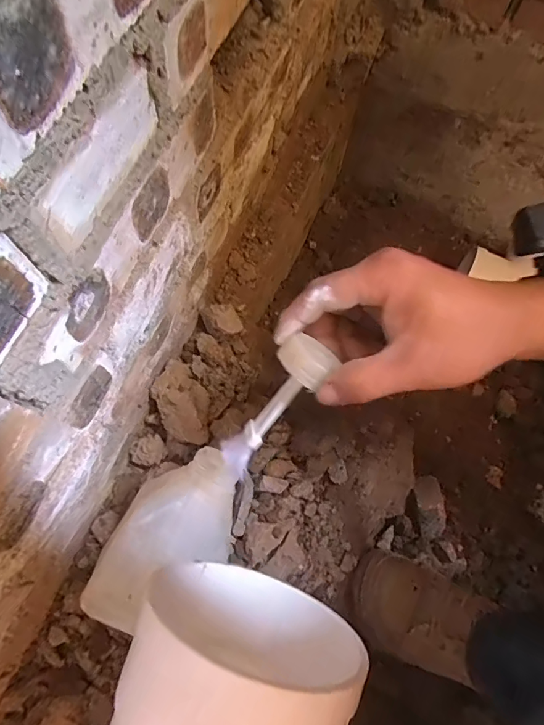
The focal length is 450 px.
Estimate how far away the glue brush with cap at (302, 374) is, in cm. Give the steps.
Edges: (321, 344), (222, 458)
Actual size ≈ 10.3 cm
Size in the image = √((321 - 222)² + (458 - 344)²) = 151 px
Distance = focal length × actual size / size in the image = 450 × 10.3 / 151 = 30.7 cm
